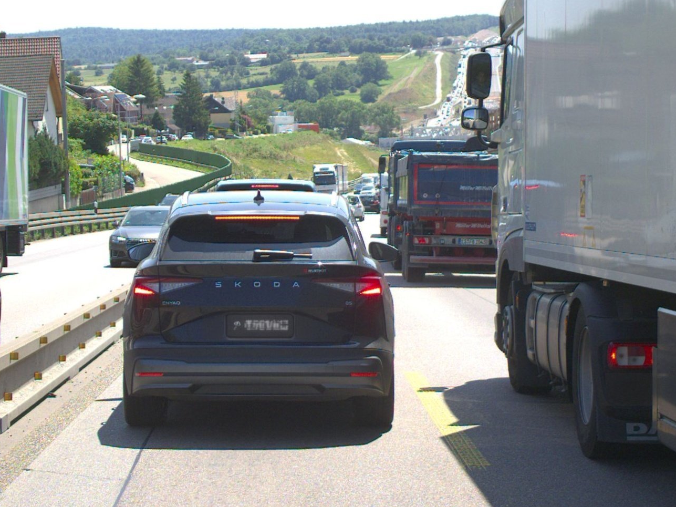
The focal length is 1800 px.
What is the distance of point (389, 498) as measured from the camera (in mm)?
9409

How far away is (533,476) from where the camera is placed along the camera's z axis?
402 inches

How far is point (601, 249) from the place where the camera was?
34.2ft

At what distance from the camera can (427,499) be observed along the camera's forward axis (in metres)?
9.42

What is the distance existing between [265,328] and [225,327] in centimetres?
47

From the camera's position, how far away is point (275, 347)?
11.1 metres

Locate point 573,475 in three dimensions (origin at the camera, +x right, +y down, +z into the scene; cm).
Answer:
(134, 125, 1029)

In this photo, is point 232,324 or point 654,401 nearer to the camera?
point 654,401

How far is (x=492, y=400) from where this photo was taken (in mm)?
14099

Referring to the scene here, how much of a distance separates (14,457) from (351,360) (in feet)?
7.03

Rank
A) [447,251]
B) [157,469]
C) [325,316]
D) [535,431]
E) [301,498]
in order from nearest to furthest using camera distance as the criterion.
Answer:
1. [301,498]
2. [157,469]
3. [325,316]
4. [535,431]
5. [447,251]

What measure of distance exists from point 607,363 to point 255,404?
2202 mm

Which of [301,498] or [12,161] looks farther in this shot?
[12,161]

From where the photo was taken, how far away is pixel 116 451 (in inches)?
443

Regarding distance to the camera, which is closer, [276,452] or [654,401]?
[654,401]

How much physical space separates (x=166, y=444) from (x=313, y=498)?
84.8 inches

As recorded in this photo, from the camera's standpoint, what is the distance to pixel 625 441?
985cm

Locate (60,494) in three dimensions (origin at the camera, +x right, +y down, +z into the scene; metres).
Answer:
(-1.48, 1.28, 9.56)

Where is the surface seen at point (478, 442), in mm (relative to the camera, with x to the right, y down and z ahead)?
(897, 1201, 11582)

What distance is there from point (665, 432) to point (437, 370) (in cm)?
680

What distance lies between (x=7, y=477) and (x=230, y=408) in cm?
186

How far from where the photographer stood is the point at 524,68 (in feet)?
49.7

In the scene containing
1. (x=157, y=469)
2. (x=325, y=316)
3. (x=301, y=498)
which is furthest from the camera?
(x=325, y=316)
